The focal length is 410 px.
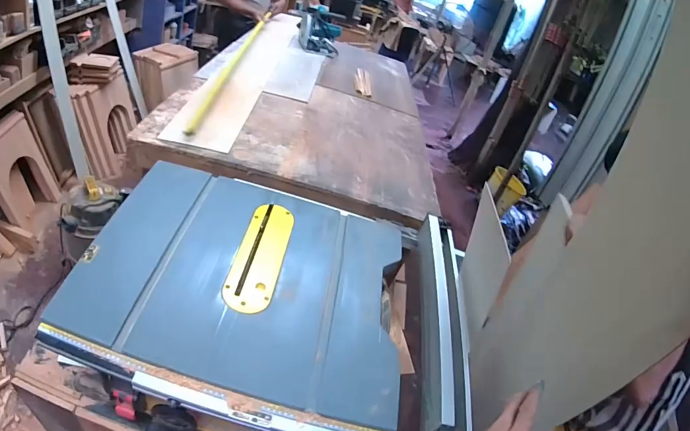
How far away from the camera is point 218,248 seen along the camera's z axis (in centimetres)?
81.9

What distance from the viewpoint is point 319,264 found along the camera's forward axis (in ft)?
2.924

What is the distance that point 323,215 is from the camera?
102.6 cm

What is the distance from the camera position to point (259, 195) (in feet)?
3.294

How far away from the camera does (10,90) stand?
1353mm

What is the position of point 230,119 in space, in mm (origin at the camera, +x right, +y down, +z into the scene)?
(-370, -331, 1301)

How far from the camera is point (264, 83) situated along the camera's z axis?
1652 millimetres

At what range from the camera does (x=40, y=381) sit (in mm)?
716

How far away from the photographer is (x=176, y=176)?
97.7cm

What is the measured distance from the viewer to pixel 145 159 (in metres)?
1.079

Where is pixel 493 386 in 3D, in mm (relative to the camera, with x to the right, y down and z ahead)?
(288, 301, 673)

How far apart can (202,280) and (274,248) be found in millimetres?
186

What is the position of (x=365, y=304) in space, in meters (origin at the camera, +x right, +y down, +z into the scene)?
(0.044, 0.184, 0.843)
